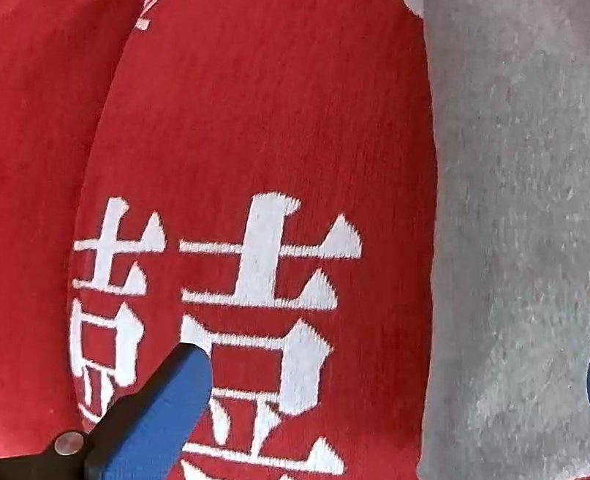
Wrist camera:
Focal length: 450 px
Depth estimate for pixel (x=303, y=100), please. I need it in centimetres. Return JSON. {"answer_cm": 22.1}
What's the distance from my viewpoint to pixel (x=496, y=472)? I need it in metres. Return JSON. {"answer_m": 0.143}
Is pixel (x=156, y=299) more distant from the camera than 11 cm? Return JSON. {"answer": true}
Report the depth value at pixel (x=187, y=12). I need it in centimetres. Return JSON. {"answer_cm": 26.2}
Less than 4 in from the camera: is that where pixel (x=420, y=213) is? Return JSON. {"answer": false}
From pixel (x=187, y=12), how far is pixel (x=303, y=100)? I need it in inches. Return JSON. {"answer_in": 4.6}
